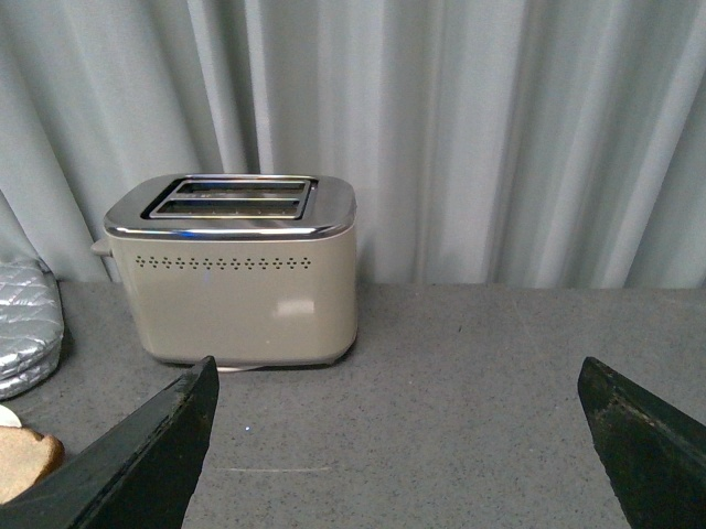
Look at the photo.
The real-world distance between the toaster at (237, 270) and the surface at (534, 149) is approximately 43.4 cm.
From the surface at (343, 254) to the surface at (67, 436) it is 32.7 cm.
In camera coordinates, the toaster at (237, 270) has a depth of 42.3 cm.
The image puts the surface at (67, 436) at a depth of 42.9 cm.
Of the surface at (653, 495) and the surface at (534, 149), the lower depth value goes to the surface at (653, 495).
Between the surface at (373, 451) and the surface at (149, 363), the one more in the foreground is the surface at (373, 451).
